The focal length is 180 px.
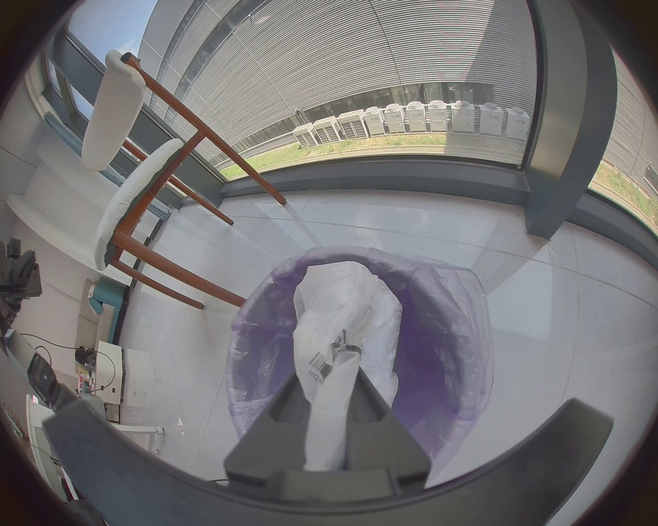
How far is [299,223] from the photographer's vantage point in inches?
22.51

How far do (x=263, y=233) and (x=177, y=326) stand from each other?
2.101 ft

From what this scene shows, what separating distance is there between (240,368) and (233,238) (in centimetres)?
68.8

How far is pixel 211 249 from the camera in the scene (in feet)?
2.620

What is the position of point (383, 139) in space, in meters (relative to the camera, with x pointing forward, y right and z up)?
(0.415, 0.156, 0.344)

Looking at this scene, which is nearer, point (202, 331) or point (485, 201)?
point (485, 201)

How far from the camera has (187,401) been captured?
0.466 m

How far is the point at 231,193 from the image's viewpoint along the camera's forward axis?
914 millimetres

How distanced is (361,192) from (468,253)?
33.6cm

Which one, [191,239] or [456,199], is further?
[191,239]

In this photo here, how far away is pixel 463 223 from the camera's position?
1.109 ft

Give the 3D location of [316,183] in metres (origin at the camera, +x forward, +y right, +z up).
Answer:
(0.575, -0.037, 0.277)

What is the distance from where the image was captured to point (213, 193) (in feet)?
3.053

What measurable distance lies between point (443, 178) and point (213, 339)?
0.842 m

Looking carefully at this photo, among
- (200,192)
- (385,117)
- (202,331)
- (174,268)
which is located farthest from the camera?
(200,192)

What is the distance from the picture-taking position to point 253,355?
0.595ft

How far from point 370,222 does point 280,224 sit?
33.1 centimetres

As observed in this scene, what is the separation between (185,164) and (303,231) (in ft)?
2.890

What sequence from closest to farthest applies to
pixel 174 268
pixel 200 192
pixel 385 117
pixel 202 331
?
pixel 174 268, pixel 385 117, pixel 202 331, pixel 200 192

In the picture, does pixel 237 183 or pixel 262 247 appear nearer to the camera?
pixel 262 247

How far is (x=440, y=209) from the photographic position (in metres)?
0.376

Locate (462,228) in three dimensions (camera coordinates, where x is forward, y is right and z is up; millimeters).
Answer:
(336, 307, 79)

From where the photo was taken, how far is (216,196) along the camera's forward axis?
948 mm
